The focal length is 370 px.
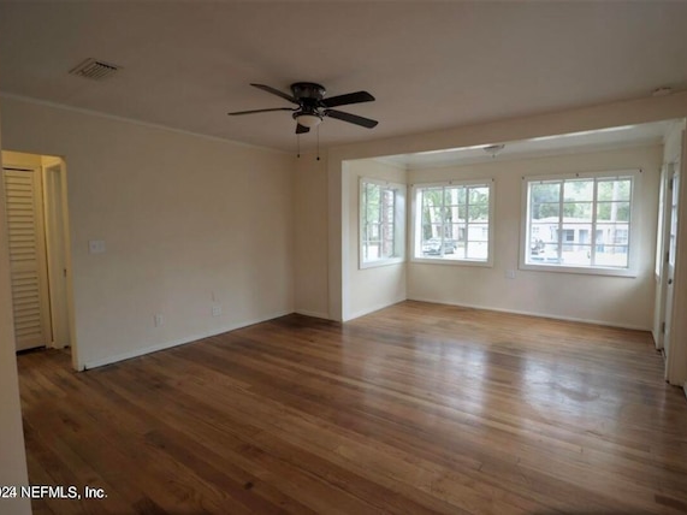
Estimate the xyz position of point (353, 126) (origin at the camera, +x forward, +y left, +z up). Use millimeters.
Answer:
(4124, -113, 1452)

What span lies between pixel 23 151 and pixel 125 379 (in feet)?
7.25

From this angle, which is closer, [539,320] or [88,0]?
[88,0]

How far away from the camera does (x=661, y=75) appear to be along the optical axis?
264 centimetres

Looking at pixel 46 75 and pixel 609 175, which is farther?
pixel 609 175

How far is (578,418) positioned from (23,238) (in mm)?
5722

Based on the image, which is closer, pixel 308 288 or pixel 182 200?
pixel 182 200

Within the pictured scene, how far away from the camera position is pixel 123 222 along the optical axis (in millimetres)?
3973

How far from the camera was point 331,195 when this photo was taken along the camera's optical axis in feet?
17.6

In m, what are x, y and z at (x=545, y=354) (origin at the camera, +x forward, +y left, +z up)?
(3.98, -2.22, -1.06)

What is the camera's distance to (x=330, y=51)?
2.36 meters

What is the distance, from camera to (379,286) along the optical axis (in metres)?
6.21

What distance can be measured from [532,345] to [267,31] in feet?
13.5

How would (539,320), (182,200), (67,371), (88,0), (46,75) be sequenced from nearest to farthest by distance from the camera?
(88,0) < (46,75) < (67,371) < (182,200) < (539,320)

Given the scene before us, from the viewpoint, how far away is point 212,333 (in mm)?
4858

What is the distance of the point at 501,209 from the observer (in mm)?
5771

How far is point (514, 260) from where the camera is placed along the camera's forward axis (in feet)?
18.7

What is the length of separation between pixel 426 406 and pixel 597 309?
3.64 m

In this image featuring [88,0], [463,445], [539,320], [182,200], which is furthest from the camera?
[539,320]

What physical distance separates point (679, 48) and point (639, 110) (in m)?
1.04

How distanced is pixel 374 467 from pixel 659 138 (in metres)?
5.11

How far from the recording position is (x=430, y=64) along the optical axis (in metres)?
2.52

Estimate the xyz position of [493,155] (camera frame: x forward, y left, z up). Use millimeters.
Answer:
(5456, -2253, 1518)
